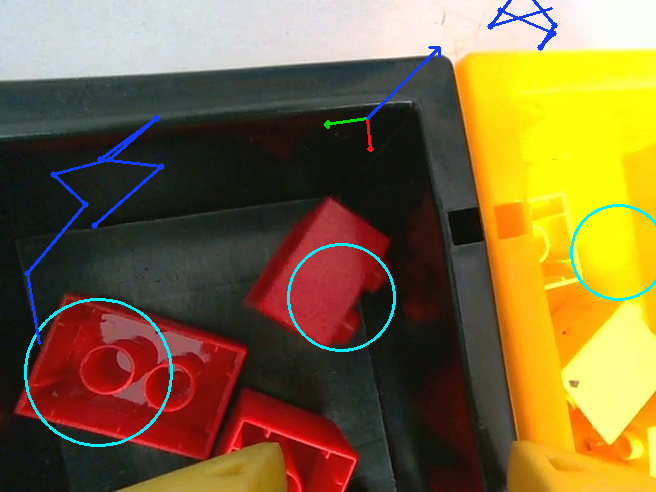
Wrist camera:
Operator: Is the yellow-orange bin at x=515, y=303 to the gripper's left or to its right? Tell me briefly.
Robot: Hmm, right.
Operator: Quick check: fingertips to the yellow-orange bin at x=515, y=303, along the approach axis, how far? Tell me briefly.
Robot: Something like 17 millimeters.
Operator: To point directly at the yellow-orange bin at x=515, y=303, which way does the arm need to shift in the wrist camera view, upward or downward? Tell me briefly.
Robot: Go up.
